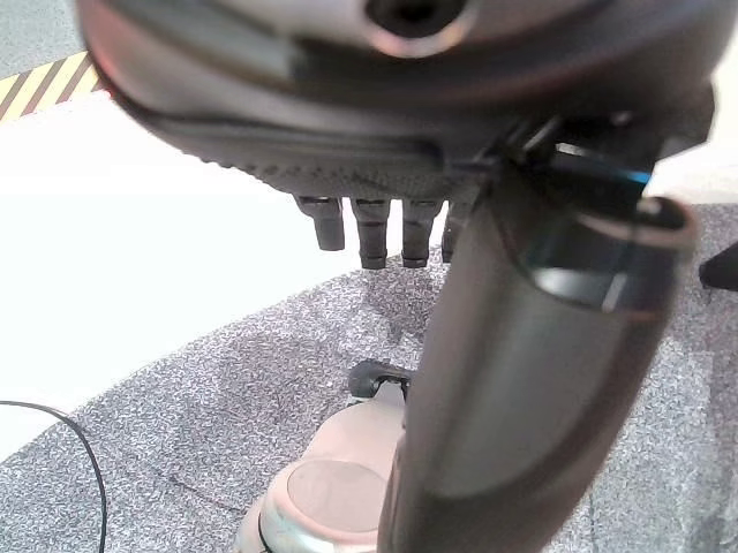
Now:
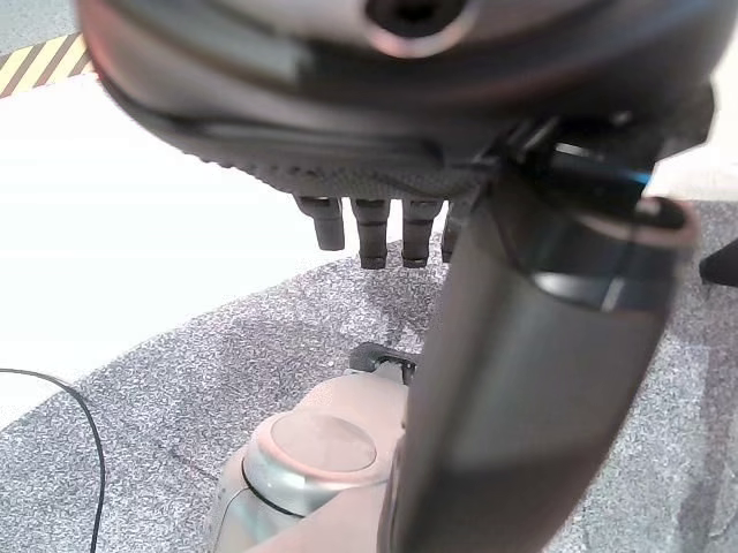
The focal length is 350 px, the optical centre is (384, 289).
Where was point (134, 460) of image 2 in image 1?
[134, 489]
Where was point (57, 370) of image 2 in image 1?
[54, 400]
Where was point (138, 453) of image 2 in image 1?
[139, 482]
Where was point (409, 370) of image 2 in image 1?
[409, 387]
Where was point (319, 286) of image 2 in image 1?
[315, 305]
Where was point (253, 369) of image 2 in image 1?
[251, 392]
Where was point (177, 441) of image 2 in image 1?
[176, 469]
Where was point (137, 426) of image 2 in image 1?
[136, 455]
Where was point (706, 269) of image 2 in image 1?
[705, 273]
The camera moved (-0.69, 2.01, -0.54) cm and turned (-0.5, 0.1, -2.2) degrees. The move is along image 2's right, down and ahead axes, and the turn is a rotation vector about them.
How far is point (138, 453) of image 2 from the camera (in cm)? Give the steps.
Same point in image 1: (139, 482)
Lens distortion: small
Without the rotation = (139, 482) rotated by (0.5, -0.1, 2.2) degrees = (132, 469)
Shift in y = 469 - 453 = 16 px
Pixels from centre = 469 - 289 = 180 px
Depth = (focal length * move down - pixels from centre * move ahead) / shift = (350 * 2.01 - 180 * (-0.54)) / 16 = (703.5 - (-97.2)) / 16 = 800.7 / 16 = 50.0 cm
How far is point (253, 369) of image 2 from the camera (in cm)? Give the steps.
Same point in image 1: (251, 392)
Lens distortion: small
Without the rotation = (251, 392) rotated by (0.5, -0.1, 2.2) degrees = (247, 384)
Shift in y = 384 - 369 = 15 px
Pixels from centre = 384 - 289 = 95 px
Depth = (focal length * move down - pixels from centre * move ahead) / shift = (350 * 2.01 - 95 * (-0.54)) / 15 = (703.5 - (-51.3)) / 15 = 754.8 / 15 = 50.3 cm
